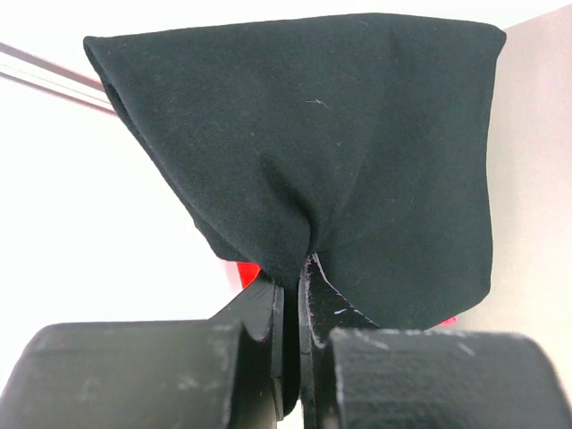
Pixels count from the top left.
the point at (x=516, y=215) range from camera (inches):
14
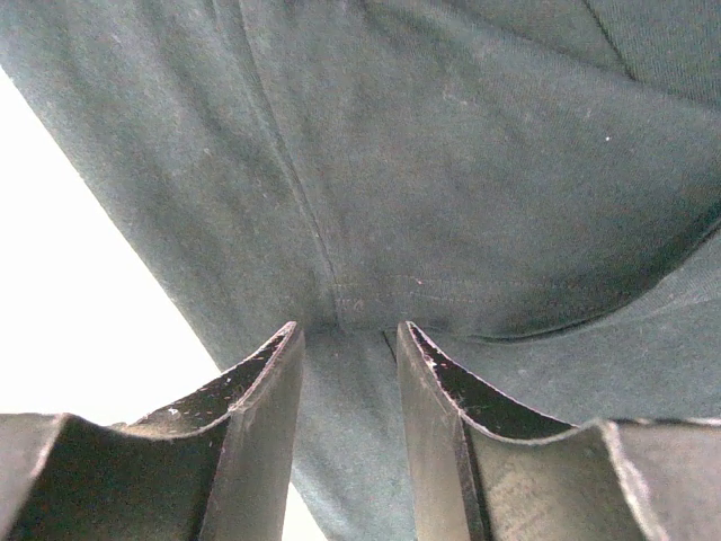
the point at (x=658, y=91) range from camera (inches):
4
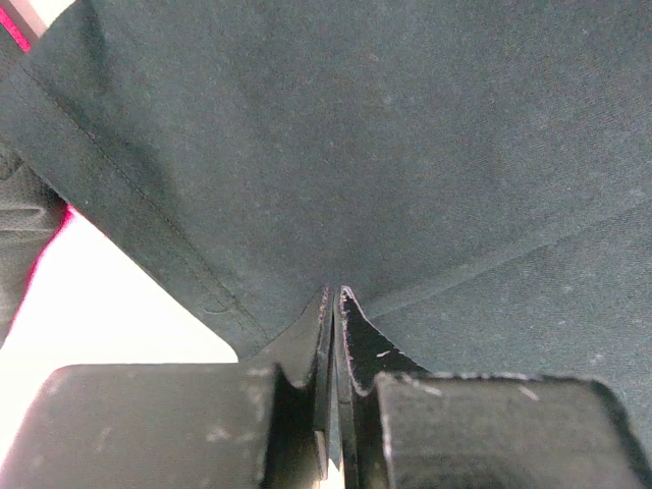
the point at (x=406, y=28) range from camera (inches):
4
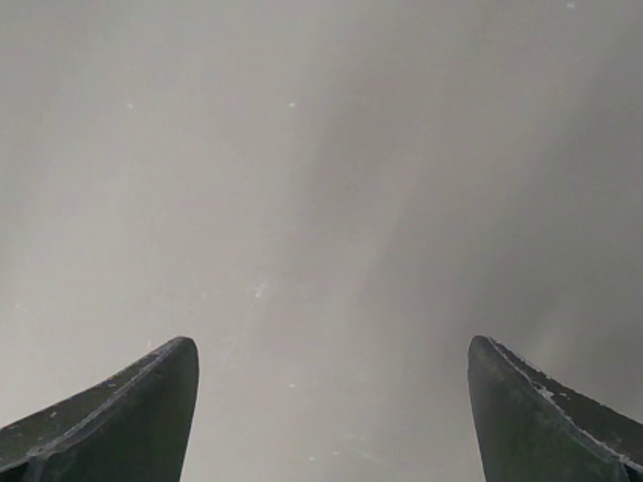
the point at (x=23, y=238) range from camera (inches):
11
